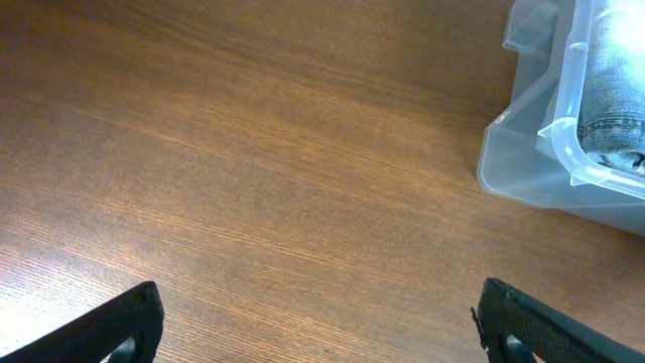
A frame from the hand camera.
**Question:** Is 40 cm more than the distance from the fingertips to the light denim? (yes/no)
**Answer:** yes

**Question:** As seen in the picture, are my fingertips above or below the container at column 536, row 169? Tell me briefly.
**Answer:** The fingertips appear below the container at column 536, row 169 in the picture.

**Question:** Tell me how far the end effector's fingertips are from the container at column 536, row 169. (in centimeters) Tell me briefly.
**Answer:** That's about 23.5 cm.

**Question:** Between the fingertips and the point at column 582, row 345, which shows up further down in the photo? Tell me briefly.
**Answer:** The point at column 582, row 345 is further down in the photo.

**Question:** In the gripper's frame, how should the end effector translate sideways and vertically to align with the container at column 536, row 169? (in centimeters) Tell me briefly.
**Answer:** Go 16.7 cm right and 3.0 cm down.

